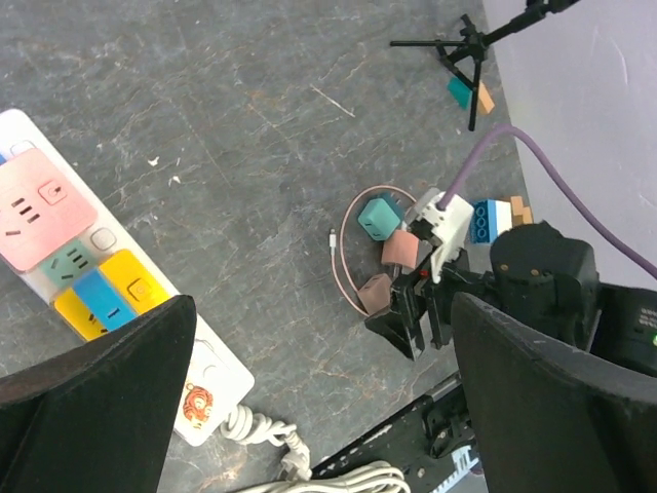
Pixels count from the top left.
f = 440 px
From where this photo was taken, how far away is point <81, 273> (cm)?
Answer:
34.1
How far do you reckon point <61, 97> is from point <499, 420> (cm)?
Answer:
41.0
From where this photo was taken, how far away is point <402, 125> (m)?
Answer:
0.602
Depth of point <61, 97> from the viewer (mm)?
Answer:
370
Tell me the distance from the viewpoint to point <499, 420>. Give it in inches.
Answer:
4.2
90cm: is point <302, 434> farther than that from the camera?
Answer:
no
